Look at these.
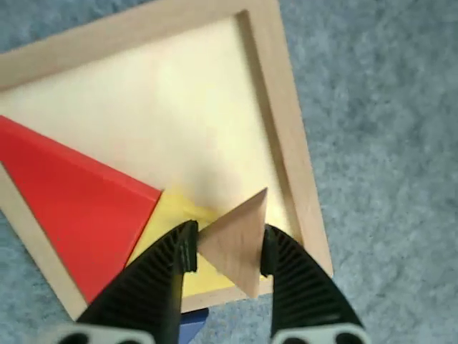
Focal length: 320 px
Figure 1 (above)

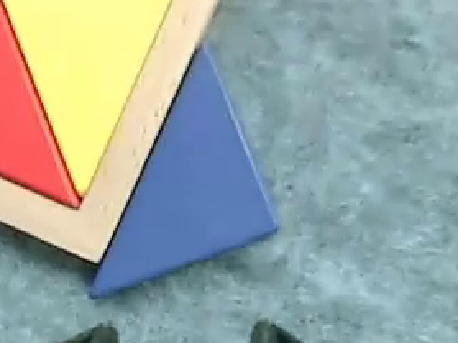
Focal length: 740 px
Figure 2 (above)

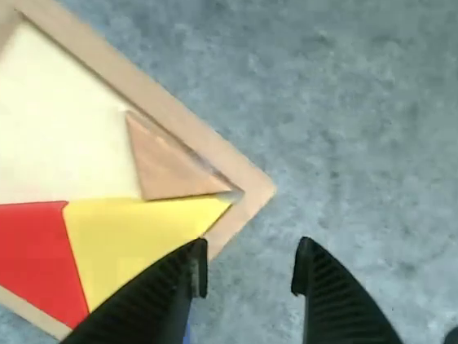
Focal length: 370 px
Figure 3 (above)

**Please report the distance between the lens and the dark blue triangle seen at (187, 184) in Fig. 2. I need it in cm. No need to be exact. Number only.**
17

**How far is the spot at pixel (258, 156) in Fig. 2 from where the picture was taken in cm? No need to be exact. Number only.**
18

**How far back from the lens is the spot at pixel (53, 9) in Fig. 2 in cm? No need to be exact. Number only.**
17

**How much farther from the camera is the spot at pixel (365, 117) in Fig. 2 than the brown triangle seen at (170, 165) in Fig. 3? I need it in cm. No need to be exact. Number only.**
4

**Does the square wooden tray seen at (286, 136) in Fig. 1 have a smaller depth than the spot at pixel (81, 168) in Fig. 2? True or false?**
true

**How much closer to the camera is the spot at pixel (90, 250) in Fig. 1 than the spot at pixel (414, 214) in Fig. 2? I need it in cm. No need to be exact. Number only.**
5

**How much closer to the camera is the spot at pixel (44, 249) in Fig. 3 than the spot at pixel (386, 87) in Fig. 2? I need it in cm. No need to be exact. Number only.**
3

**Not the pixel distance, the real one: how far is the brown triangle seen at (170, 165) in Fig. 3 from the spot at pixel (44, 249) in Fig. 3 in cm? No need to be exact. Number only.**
6

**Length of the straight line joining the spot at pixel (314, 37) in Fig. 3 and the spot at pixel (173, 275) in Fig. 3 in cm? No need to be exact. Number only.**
10

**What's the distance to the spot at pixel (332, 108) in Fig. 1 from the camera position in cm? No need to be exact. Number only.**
12

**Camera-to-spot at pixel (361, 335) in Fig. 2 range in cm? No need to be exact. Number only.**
18

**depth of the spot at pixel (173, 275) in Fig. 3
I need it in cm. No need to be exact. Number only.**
10

